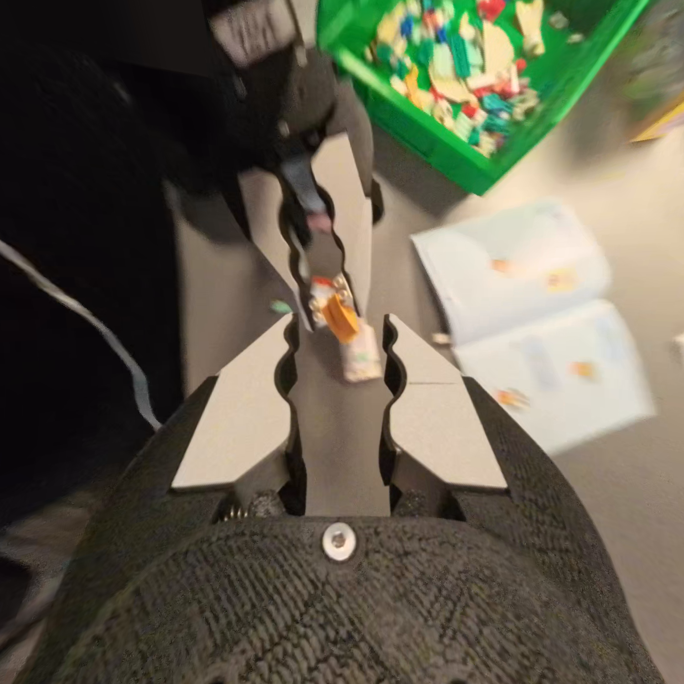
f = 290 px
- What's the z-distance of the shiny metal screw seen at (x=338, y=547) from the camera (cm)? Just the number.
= 5.3
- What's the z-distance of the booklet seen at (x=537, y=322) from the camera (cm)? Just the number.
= 29.8
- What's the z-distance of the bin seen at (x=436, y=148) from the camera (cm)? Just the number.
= 26.6
